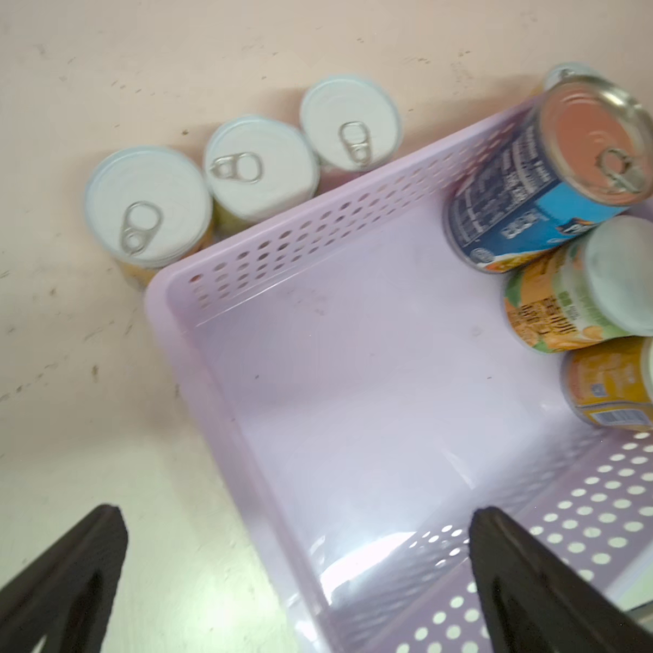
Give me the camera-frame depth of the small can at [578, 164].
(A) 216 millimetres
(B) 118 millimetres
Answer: (A)
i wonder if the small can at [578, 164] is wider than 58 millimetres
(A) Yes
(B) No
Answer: (A)
